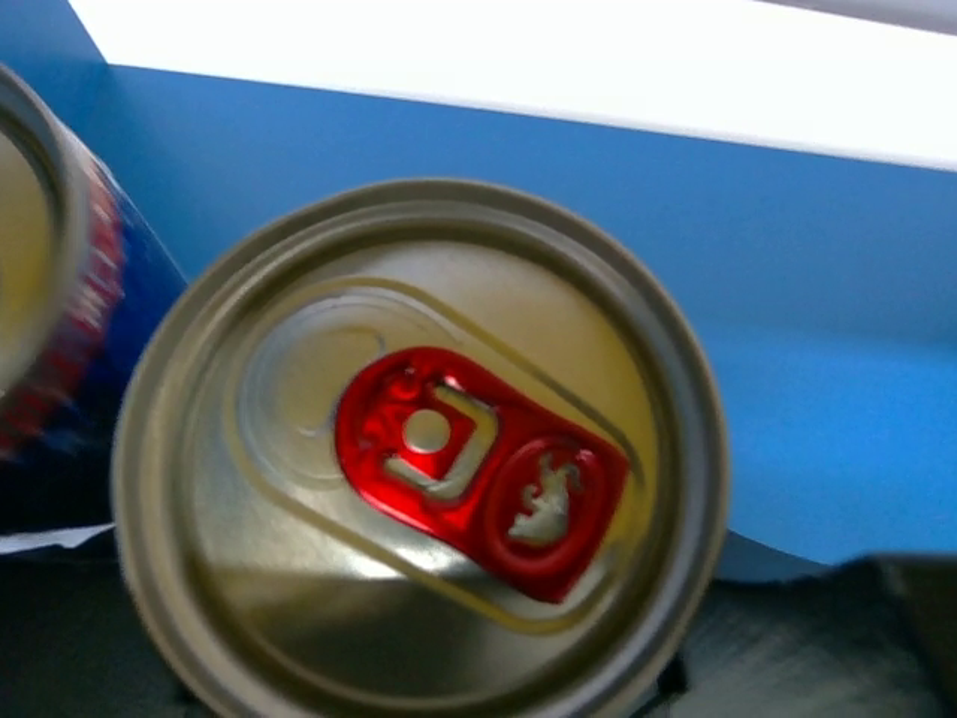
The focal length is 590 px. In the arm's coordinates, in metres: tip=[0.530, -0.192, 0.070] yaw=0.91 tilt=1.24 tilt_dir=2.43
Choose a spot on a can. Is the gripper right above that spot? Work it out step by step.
Can: at (364, 440)
Going straight down, the gripper lands at: (453, 432)
Gap right in the picture ≈ -0.017 m
Gap up in the picture ≈ -0.020 m
Picture right, in the arm's axes = (cos(yaw), sin(yaw)) = (cos(0.91), sin(0.91)) = (0.614, 0.790)
Picture up, in the arm's axes = (-sin(yaw), cos(yaw)) = (-0.790, 0.614)
Move = gap right × picture right + gap up × picture up = -0.017 × (0.614, 0.790) + (-0.020) × (-0.790, 0.614) = (0.005, -0.026) m
Goal = tip + move = (0.530, -0.192) + (0.005, -0.026) = (0.535, -0.218) m
Distance to move = √(0.005² + (-0.026)²) = 0.026 m
Lined up (within 0.02 m)? 0.026 ≥ 0.02, so no
